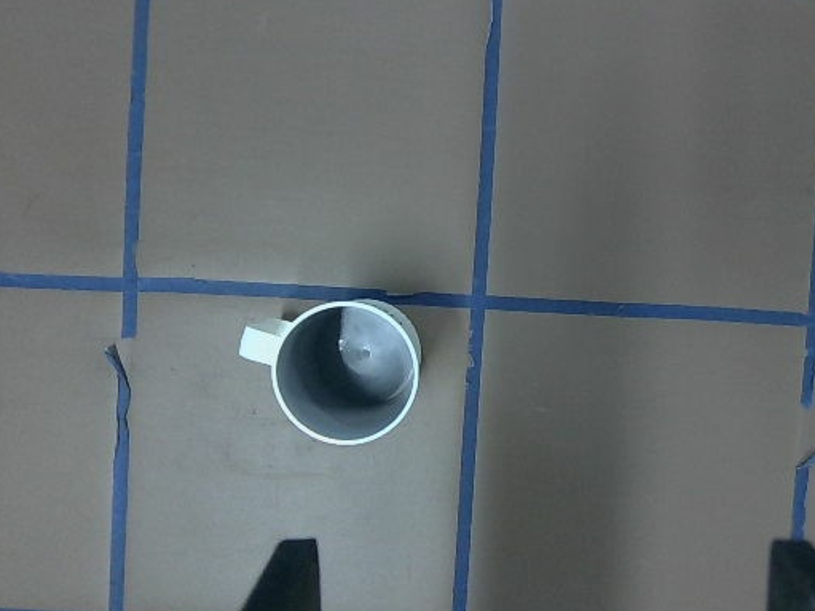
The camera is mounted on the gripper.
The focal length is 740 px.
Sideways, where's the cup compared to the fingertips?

10.8cm to the left.

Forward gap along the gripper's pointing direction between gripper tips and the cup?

35.5cm.

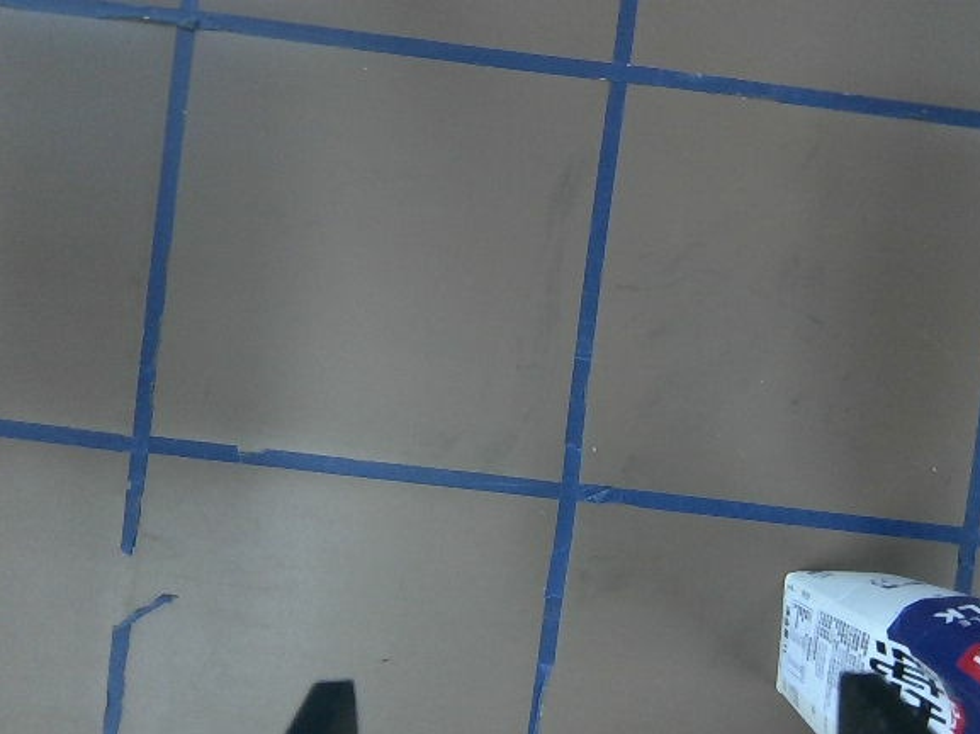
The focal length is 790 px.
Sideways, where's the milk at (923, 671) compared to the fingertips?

14.7cm to the right.

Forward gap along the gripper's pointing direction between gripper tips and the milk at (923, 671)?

15.7cm.

